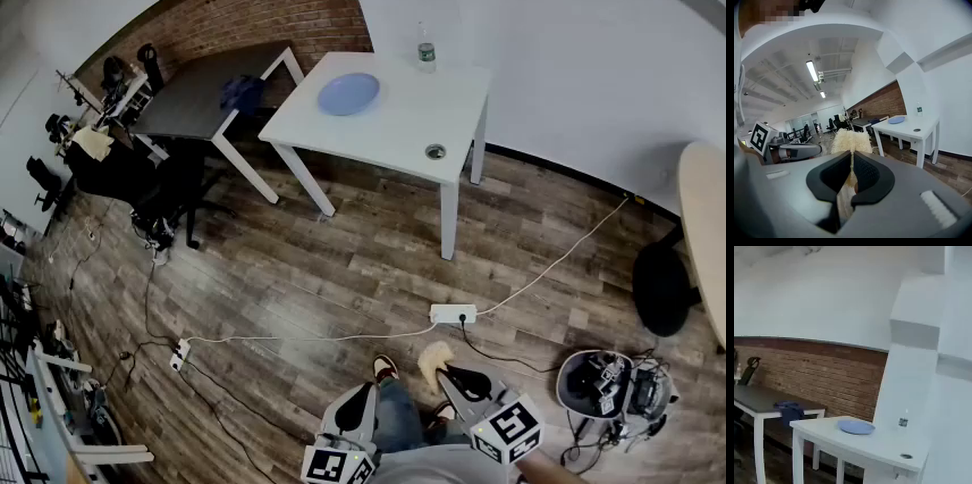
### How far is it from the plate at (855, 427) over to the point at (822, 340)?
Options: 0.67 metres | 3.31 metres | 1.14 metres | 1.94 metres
1.14 metres

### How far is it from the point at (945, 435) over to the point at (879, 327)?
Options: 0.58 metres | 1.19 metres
1.19 metres

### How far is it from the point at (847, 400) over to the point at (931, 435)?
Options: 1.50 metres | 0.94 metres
0.94 metres

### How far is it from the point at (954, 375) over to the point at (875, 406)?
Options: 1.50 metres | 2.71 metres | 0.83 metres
0.83 metres

